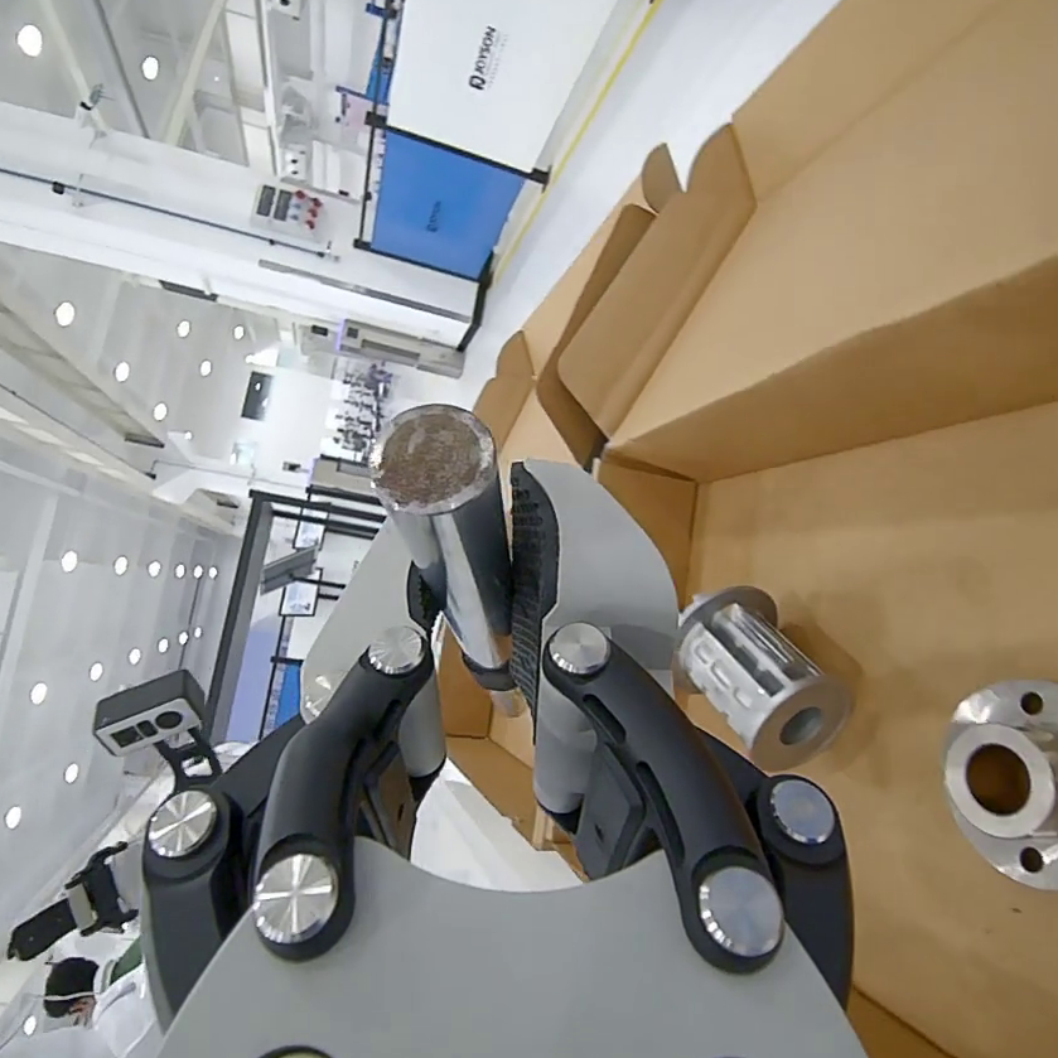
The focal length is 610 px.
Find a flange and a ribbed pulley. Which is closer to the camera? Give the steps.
Flange: at (1039, 783), depth ≈ 15.0 cm
Ribbed pulley: at (763, 671), depth ≈ 23.1 cm
Depths: 15.0 < 23.1
Closer to the camera: flange
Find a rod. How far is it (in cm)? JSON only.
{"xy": [452, 579], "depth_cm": 10.1}
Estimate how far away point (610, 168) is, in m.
2.606
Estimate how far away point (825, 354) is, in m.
0.203
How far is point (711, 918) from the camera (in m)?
0.059
